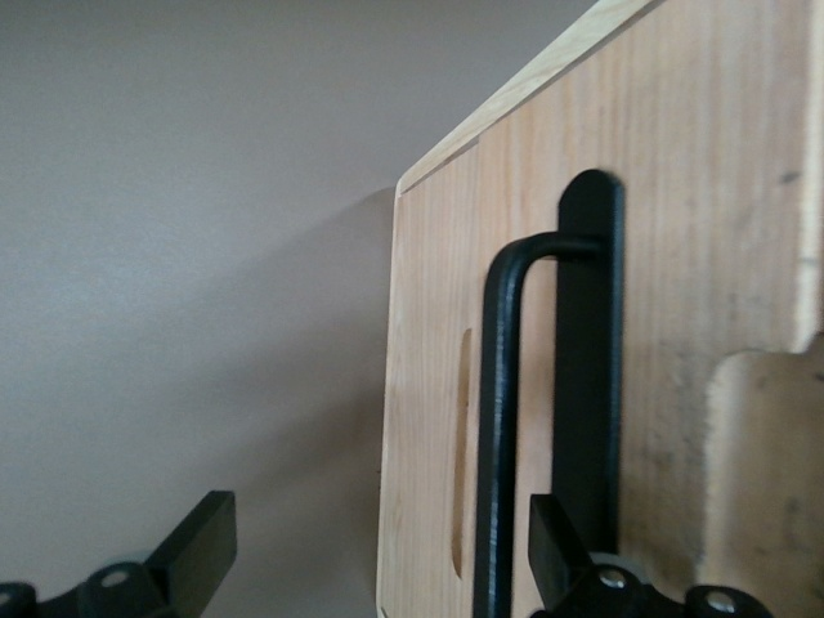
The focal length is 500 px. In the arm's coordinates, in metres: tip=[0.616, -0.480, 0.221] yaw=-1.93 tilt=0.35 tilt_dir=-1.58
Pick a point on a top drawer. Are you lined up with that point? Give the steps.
Top drawer: at (438, 426)
Going straight down, the gripper lands at: (302, 374)
Gap right in the picture: about 0.061 m
Gap up in the picture: about -0.015 m
Picture right, in the arm's axes = (cos(yaw), sin(yaw)) = (cos(-1.93), sin(-1.93)) = (-0.352, -0.936)
Picture up, in the arm's axes = (-sin(yaw), cos(yaw)) = (0.936, -0.352)
Move = gap right * picture right + gap up * picture up = 0.061 * (-0.352, -0.936) + (-0.015) * (0.936, -0.352) = (-0.036, -0.052) m
New position = tip + move = (0.616, -0.480) + (-0.036, -0.052) = (0.580, -0.532) m
Distance to move = sqrt((-0.036)^2 + (-0.052)^2) = 0.063 m
Lined up (within 0.02 m)? 0.063 >= 0.02, so no
